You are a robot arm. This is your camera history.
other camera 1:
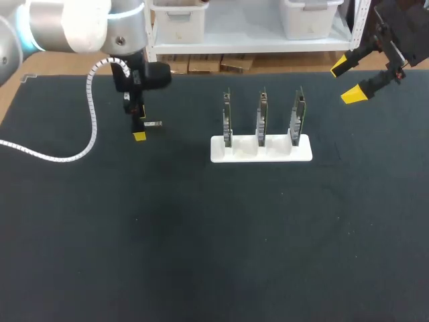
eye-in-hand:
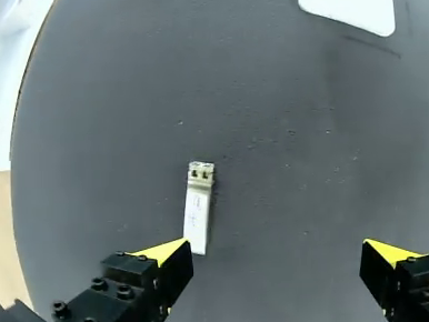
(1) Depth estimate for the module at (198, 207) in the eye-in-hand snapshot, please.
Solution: 139 mm
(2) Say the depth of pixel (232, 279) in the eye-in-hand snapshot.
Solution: 143 mm
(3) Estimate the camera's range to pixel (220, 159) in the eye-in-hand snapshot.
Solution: 143 mm
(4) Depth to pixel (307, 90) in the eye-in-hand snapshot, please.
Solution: 136 mm
